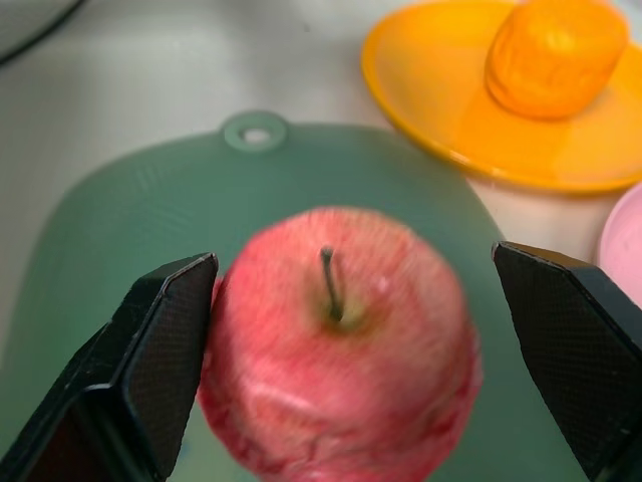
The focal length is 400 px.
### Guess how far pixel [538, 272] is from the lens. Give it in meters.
0.080 meters.

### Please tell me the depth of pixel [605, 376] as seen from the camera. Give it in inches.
2.4 inches.

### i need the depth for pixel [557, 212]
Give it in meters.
0.200 meters.

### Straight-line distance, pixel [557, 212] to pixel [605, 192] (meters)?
0.028 meters.

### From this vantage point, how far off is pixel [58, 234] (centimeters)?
18.0 centimeters.

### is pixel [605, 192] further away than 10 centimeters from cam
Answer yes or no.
Yes.

